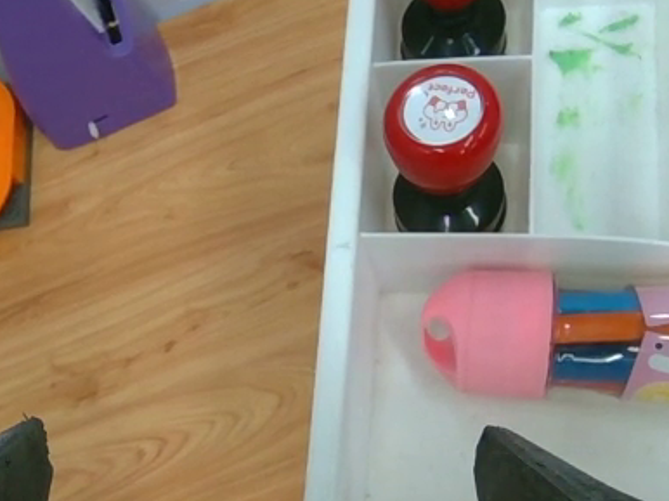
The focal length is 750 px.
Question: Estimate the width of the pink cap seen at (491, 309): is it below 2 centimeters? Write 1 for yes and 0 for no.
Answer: 0

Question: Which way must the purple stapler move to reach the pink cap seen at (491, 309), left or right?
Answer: Right.

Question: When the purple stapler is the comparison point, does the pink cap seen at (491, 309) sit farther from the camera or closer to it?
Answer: Closer.

